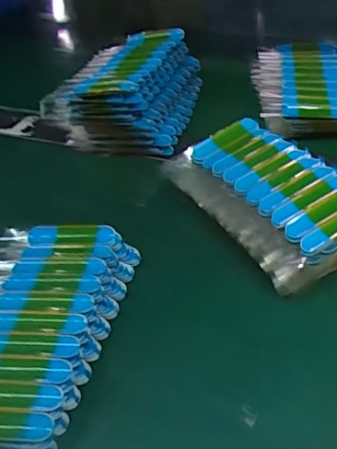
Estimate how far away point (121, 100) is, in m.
0.469
